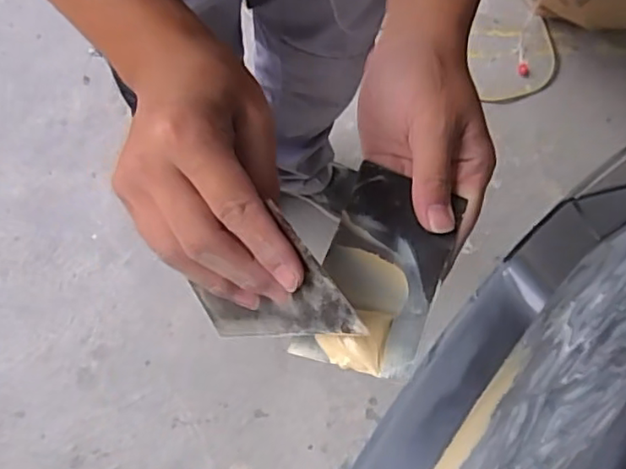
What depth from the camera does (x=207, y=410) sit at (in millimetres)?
1105

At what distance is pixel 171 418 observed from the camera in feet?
3.615

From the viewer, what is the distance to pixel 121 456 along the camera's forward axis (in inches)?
42.79

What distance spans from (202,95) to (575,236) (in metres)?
0.370

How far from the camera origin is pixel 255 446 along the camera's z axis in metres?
1.079

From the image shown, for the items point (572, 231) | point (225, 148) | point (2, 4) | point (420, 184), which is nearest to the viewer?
point (225, 148)

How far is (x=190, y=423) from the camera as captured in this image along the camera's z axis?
110.0 cm

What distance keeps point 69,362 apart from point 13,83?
61.4 cm

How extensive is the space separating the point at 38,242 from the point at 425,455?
0.927m

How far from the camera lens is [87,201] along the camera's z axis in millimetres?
1222

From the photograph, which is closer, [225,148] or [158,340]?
[225,148]

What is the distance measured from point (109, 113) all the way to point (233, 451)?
28.28 inches

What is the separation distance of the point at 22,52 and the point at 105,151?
308 millimetres

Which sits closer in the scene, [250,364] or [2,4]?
[250,364]

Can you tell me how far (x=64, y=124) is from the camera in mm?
1280

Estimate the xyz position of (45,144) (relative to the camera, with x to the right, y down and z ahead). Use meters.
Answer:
(-0.547, -0.183, 1.267)

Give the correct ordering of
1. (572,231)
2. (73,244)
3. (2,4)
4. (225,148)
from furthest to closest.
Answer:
(2,4) > (73,244) > (572,231) > (225,148)

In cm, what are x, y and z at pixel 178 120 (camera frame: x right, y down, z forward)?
(-6.1, -5.1, 28.0)

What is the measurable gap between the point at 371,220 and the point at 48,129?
3.622ft

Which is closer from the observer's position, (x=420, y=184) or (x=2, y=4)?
(x=420, y=184)

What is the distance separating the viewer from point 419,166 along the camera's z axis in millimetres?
337

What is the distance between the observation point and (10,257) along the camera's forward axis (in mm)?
1199

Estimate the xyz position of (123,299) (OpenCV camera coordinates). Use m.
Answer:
(-0.353, 0.121, 1.151)
